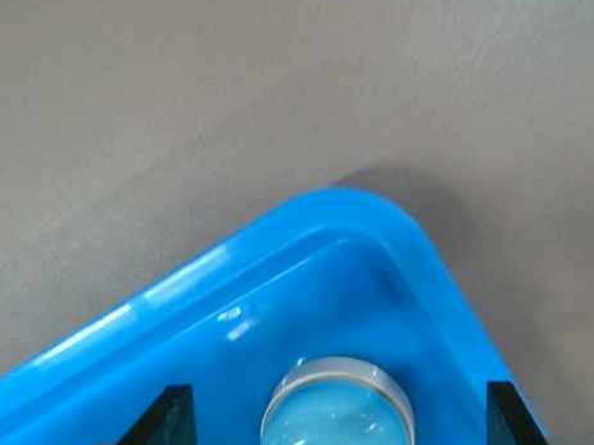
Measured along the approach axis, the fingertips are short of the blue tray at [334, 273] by 41 millimetres.
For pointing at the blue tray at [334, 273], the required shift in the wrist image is up.
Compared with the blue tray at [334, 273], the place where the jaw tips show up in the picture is lower.
